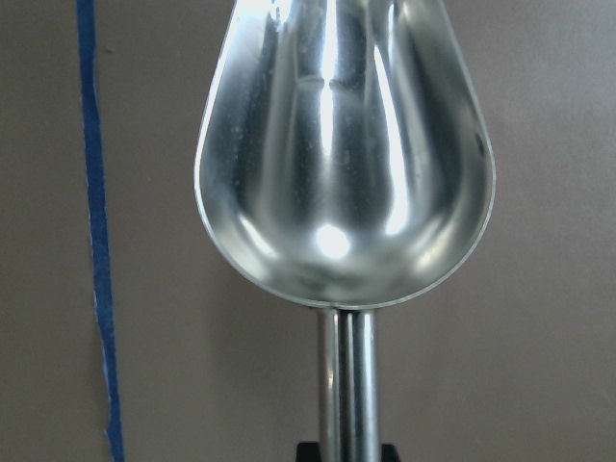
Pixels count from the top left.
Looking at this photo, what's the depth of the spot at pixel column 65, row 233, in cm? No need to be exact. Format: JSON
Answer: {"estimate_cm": 25}
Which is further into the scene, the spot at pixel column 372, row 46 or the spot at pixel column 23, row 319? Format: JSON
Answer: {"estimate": "spot at pixel column 23, row 319"}
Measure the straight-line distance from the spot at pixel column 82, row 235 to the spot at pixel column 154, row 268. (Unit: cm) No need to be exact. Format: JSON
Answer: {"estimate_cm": 4}
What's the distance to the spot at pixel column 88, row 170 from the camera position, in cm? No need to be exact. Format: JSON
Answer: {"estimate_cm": 25}
